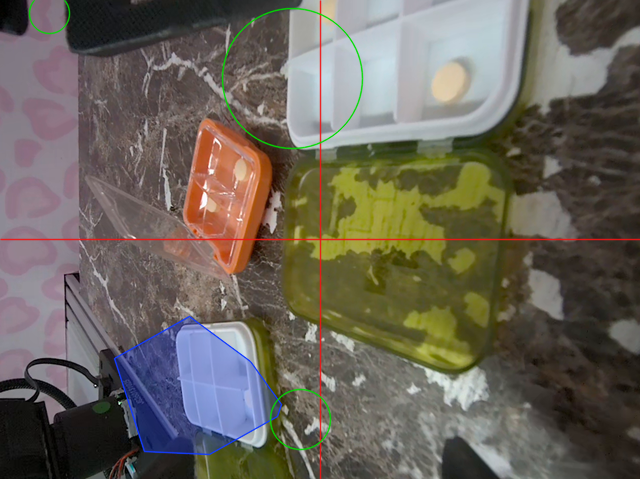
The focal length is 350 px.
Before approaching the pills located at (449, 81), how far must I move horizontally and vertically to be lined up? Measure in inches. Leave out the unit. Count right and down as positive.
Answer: [1.7, -3.4]
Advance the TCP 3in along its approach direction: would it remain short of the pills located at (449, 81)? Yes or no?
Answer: No
